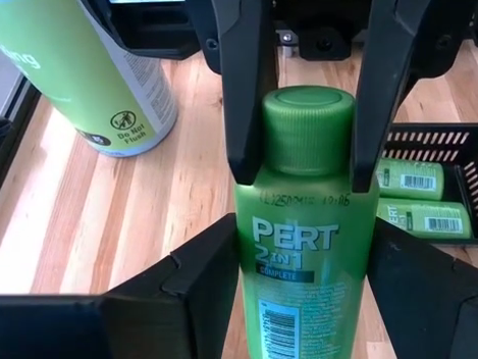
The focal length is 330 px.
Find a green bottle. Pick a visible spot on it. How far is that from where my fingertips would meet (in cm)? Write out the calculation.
Where the fingertips would meet: pixel (304, 236), depth ~ 11.0 cm
Green bottle: pixel (306, 220), depth ~ 8.1 cm
Forward = object depth - fingertip depth = 8.1 - 11.0 = -2.9 cm
Right of the fingertips ~ -0.2 cm
Down from the fingertips ~ -0.9 cm
Total distance = sqrt(forward**2 + right**2 + down**2) = sqrt((-2.9)**2 + (-0.2)**2 + (-0.9)**2) = 3.0 cm
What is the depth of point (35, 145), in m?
0.377
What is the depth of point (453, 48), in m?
0.113
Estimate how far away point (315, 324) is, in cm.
9.5
